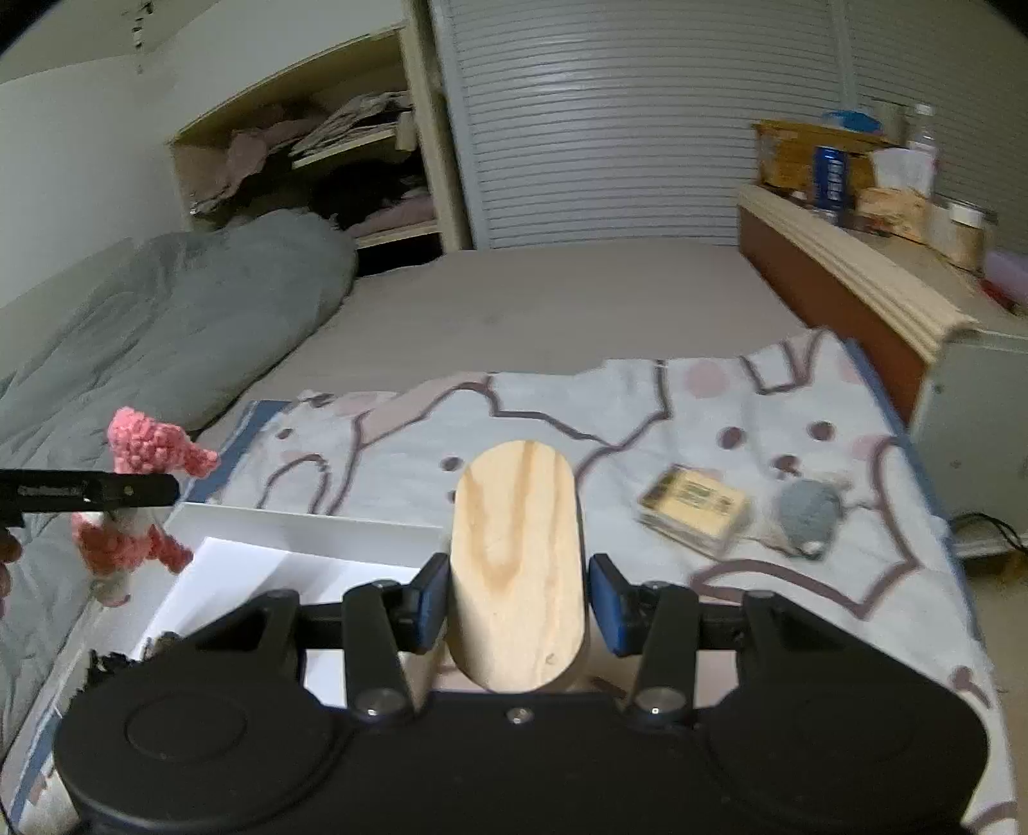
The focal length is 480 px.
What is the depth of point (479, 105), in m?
0.872
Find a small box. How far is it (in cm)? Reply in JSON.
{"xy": [693, 518], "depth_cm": 32.1}
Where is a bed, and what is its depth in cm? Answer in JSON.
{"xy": [546, 309], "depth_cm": 74.4}
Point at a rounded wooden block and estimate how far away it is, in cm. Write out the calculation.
Position in the image: (516, 566)
Edges: (450, 566), (582, 566)
Apparent size = 582 - 450 = 132 px
Physical size ≈ 3.8 cm
Distance from the camera = focal length * physical size / apparent size = 480 * 3.8 / 132 = 13.8 cm
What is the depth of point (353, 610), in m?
0.084
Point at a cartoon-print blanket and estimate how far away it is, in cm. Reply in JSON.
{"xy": [707, 410], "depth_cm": 43.5}
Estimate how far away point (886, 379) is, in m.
0.350
